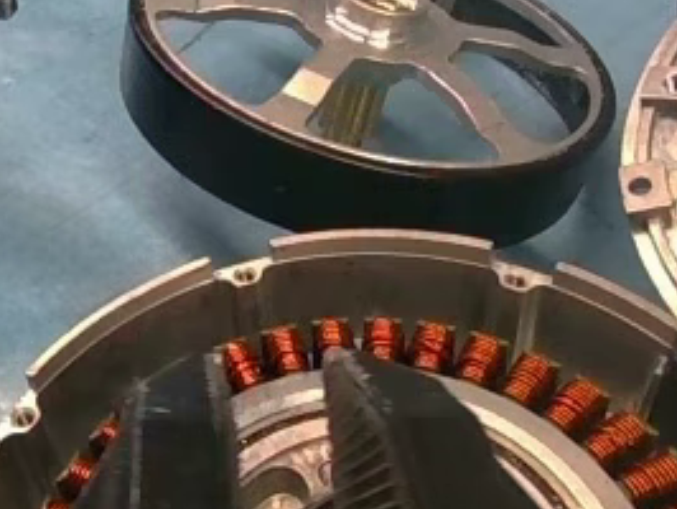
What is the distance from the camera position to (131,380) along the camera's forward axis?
0.133m

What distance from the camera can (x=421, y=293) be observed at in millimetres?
140

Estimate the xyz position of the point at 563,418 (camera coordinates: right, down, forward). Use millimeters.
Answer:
(27, 20, 128)

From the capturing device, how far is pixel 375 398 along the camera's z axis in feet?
0.290

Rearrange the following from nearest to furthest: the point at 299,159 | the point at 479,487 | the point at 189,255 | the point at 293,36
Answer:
the point at 479,487
the point at 299,159
the point at 189,255
the point at 293,36

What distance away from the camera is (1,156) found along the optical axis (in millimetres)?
206

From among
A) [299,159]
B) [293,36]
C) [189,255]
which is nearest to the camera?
[299,159]

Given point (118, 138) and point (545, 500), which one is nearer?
point (545, 500)

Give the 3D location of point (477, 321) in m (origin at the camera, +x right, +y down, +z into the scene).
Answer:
(0.018, 0.009, 0.140)

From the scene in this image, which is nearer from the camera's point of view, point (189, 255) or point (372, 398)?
point (372, 398)

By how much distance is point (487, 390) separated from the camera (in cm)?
13.0

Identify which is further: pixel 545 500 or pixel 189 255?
pixel 189 255

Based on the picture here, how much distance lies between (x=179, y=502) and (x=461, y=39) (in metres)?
0.129

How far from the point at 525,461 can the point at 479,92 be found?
73mm

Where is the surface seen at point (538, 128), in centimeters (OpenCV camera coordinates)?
(3.7, -2.4, 20.1)

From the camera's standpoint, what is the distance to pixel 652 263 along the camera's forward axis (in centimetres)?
13.7

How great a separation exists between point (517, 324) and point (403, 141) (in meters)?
0.069

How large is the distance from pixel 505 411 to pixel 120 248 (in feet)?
0.289

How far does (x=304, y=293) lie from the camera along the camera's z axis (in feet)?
0.458

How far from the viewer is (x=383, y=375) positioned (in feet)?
0.312

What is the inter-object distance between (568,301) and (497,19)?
0.302 feet

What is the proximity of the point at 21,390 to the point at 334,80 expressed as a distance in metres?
0.073

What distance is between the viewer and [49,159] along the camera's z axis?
0.206 meters
